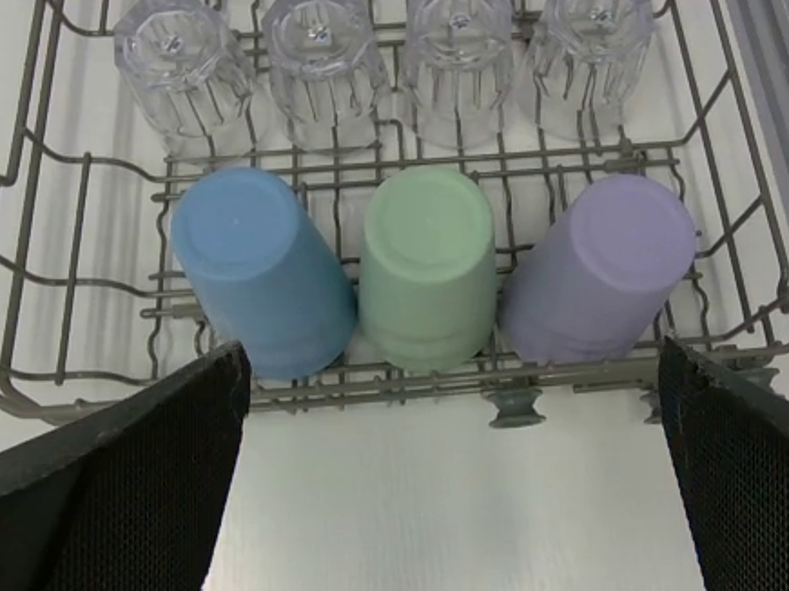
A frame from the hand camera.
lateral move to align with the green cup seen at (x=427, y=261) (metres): left by 0.011
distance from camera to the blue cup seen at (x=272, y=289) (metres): 0.331
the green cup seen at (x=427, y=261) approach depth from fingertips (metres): 0.126
